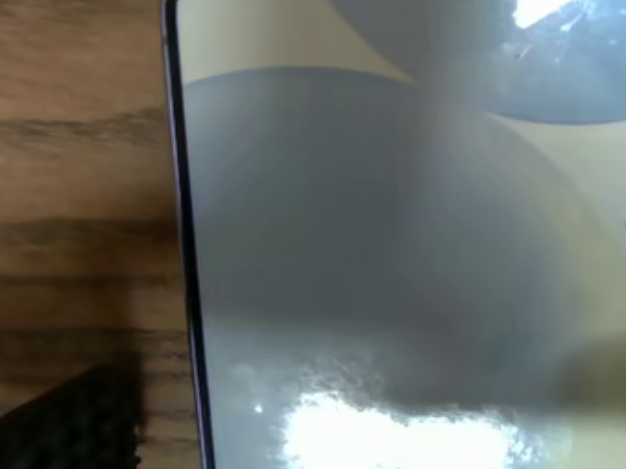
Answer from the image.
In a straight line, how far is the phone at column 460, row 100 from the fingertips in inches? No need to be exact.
2 inches
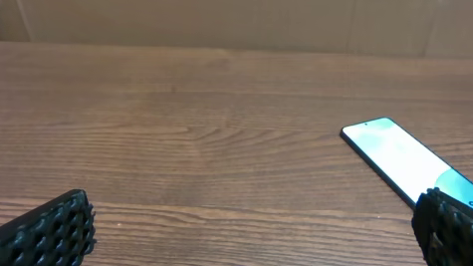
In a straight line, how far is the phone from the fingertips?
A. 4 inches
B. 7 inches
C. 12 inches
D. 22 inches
C.
